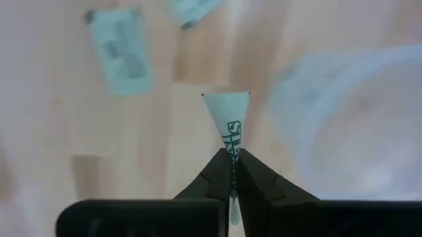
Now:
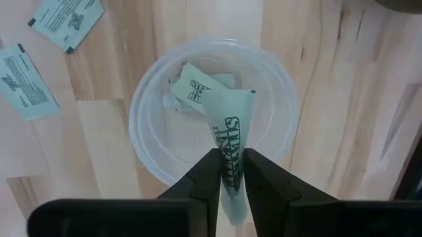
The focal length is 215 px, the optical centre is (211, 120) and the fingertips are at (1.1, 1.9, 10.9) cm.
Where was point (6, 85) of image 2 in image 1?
[106, 51]
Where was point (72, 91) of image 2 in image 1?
[172, 70]
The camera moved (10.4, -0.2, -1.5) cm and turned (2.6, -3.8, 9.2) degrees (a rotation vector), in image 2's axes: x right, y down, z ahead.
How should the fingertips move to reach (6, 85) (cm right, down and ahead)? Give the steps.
In image 1: (106, 51)
Lens distortion: small
With the camera's turn undone = (106, 51) rotated by (-2.6, 3.8, -9.2) degrees = (116, 79)
Shift in x = 116 - 6 = 110 px
Pixels from centre = 116 - 211 = -95 px
Depth = (focal length · move right - pixels from centre · move ahead) / shift = (215 · 10.4 - (-95) · (-1.5)) / 110 = (2236 - 142.5) / 110 = 2093.5 / 110 = 19.0 cm
Right of the camera ≈ -18.4 cm
Down from the camera ≈ -3.2 cm
Offset = (right, down, depth) - fingertips = (-18.4, -3.2, 19.0) - (1.1, 1.9, 10.9) = (-19.5, -5.1, 8.1) cm
Between the fingers? no
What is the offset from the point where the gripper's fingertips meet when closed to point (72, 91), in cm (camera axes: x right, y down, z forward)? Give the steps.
In image 1: (172, 70)
Lens distortion: small
With the camera's turn undone = (172, 70) rotated by (-2.6, 3.8, -9.2) degrees = (180, 86)
Shift in x = 180 - 72 = 108 px
Pixels from centre = 180 - 211 = -31 px
Depth = (focal length · move right - pixels from centre · move ahead) / shift = (215 · 10.4 - (-31) · (-1.5)) / 108 = (2236 - 46.5) / 108 = 2189.5 / 108 = 20.3 cm
Right of the camera ≈ -13.3 cm
Down from the camera ≈ -2.8 cm
Offset = (right, down, depth) - fingertips = (-13.3, -2.8, 20.3) - (1.1, 1.9, 10.9) = (-14.4, -4.7, 9.4) cm
Between the fingers? no
